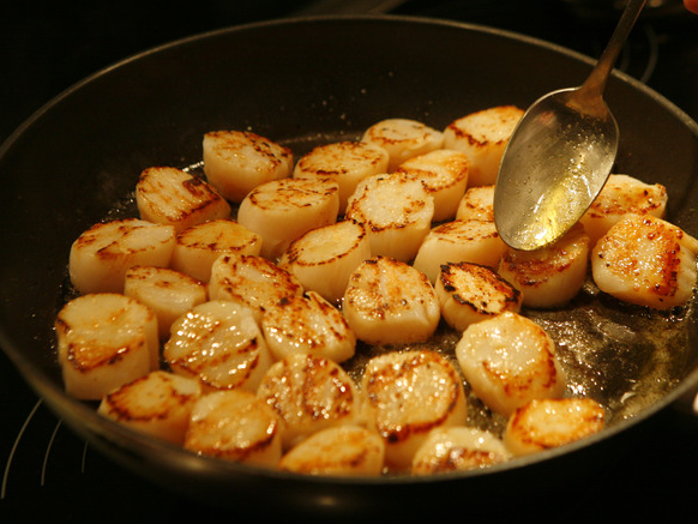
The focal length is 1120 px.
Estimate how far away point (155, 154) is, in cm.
46.6
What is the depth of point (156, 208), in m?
0.419
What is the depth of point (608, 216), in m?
0.423
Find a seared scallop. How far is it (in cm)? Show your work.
Location: (410, 401)
Edge pixels: (389, 465), (428, 351)
Span in pixels = √((428 - 389)² + (465 - 351)²) = 120 px
Real span ≈ 3.8 cm
Depth = focal length · real span / span in pixels = 1120 · 3.8 / 120 = 35.5 cm
